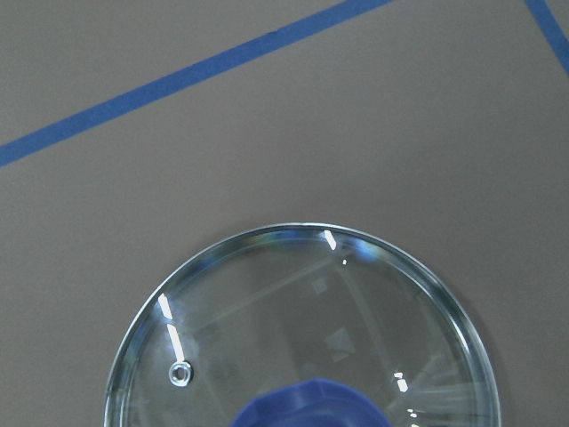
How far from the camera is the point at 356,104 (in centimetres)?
21.2

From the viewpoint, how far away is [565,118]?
21.3 centimetres

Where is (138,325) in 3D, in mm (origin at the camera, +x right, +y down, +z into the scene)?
(-69, 52, 195)

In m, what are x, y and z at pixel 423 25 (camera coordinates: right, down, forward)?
(0.073, -0.100, 0.218)

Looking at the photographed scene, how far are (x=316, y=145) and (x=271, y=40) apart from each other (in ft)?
0.20

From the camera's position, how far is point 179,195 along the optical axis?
20.5 centimetres

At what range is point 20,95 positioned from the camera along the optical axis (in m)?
0.21

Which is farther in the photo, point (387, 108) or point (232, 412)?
point (387, 108)

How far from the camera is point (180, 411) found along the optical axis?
0.624 feet

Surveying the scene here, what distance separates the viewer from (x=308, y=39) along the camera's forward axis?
0.22 metres

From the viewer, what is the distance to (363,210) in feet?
0.67

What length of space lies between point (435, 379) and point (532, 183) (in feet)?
0.36

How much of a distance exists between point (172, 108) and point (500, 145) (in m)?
0.17

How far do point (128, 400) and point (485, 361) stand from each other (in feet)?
0.55

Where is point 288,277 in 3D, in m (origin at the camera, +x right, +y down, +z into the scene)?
(0.002, 0.030, 0.200)

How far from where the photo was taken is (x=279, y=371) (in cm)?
19.4

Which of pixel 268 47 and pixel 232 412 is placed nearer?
pixel 232 412

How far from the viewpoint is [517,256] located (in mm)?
204

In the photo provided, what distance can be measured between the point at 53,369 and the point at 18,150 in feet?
0.36

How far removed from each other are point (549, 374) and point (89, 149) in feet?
0.82
